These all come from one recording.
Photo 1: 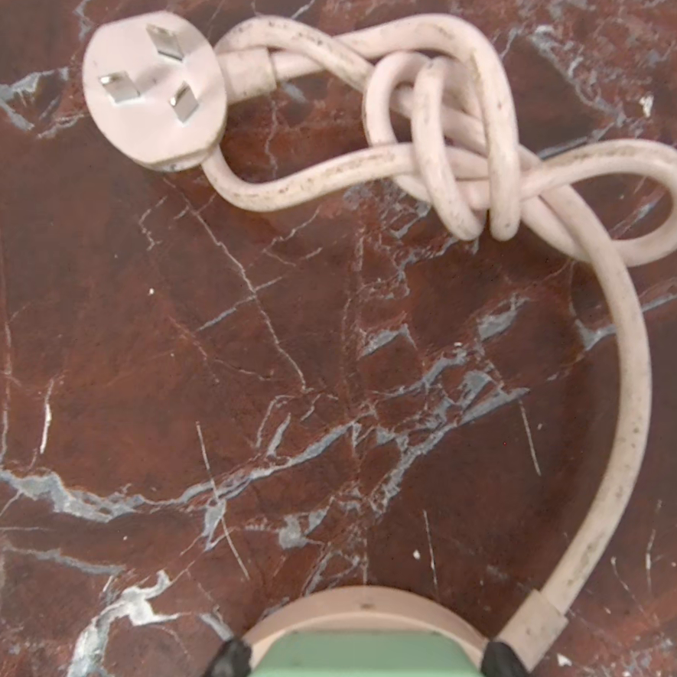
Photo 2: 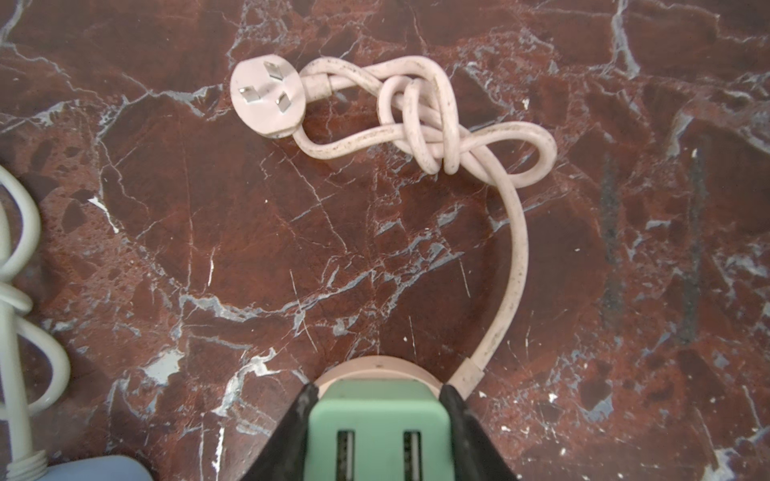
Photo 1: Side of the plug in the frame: left.
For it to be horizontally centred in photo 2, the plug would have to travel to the right.
